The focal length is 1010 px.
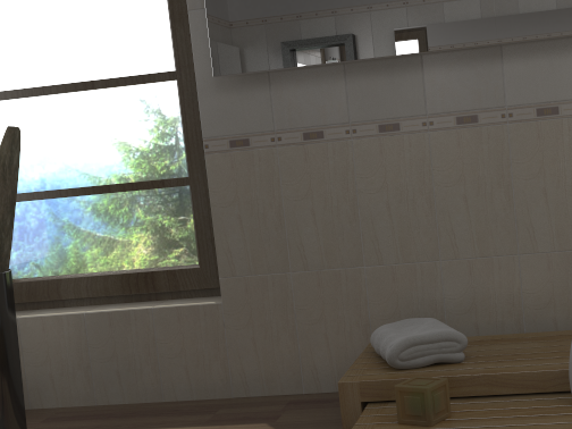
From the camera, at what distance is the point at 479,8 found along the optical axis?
3.70 metres

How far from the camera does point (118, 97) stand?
4.37 m

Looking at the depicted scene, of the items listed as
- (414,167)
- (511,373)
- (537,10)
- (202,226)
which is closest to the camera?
(511,373)

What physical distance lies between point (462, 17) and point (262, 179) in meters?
1.01

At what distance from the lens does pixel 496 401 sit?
10.2ft

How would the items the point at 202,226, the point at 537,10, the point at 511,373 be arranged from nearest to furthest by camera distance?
1. the point at 511,373
2. the point at 537,10
3. the point at 202,226

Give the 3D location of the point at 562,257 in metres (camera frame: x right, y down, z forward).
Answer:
(1.06, 0.16, 3.78)

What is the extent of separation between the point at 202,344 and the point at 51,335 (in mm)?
666

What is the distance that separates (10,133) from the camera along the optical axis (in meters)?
3.80

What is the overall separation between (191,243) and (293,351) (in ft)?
2.19

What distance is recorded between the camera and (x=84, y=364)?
14.1 ft

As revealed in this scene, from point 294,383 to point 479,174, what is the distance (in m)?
1.13

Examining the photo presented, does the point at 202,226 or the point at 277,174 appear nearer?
the point at 277,174

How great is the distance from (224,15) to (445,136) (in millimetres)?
971

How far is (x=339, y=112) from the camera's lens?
395cm

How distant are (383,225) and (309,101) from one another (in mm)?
564

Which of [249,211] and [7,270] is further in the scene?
[249,211]

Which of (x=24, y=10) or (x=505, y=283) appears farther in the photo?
(x=24, y=10)

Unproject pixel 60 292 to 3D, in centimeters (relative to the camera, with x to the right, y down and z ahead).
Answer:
(-98, 34, 448)

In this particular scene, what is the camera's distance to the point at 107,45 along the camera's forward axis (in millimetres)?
4360

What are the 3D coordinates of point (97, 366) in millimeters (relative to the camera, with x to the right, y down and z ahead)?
(-794, 640, 4295)

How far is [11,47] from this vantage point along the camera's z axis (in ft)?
14.7

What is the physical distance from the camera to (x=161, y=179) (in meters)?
4.33
